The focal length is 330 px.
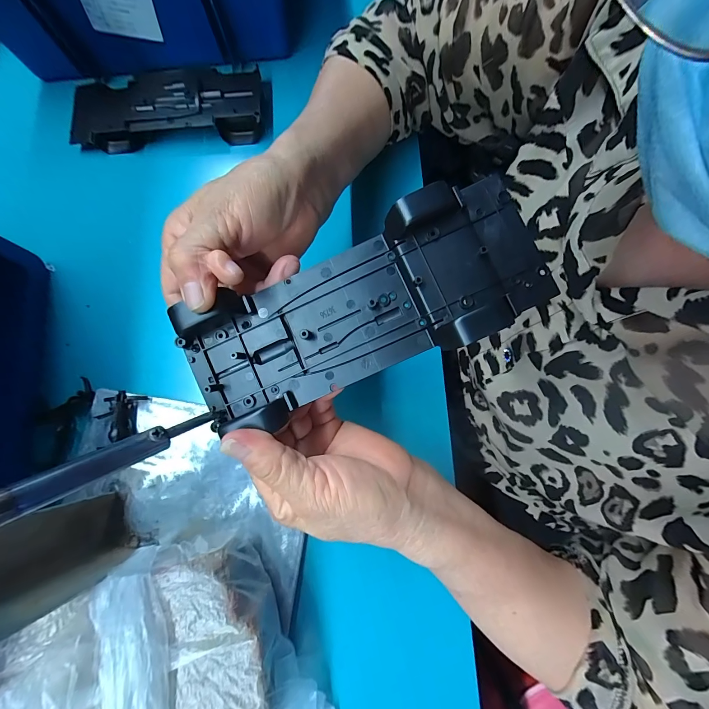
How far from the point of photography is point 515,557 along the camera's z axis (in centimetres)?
20.4

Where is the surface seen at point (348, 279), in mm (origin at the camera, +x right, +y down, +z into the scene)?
(-4, -41, 181)

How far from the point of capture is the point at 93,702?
0.597 ft

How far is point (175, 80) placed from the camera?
329 millimetres

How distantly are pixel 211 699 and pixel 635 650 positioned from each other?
9.88 inches

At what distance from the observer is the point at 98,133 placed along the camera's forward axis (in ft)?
1.092

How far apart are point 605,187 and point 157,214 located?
0.429 m

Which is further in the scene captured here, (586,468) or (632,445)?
(586,468)

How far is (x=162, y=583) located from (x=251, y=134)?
1.307ft

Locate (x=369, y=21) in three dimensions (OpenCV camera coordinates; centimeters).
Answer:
(1.1, -25.7, 25.5)

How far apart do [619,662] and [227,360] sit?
0.966 ft

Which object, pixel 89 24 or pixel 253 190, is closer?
pixel 253 190

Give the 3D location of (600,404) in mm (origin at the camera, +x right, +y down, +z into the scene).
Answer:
(160, 33, 213)

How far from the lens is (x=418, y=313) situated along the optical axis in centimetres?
17.5

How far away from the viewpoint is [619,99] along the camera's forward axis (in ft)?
0.578

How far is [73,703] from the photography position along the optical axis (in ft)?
0.593

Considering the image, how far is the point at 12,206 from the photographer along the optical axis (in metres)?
0.414

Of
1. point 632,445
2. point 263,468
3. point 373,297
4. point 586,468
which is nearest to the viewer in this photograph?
point 263,468

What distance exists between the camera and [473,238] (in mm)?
172

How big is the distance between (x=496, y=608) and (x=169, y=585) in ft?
0.667

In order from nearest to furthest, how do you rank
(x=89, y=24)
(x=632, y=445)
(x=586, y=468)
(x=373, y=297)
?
(x=373, y=297) < (x=632, y=445) < (x=586, y=468) < (x=89, y=24)

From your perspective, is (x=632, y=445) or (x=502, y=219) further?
(x=632, y=445)
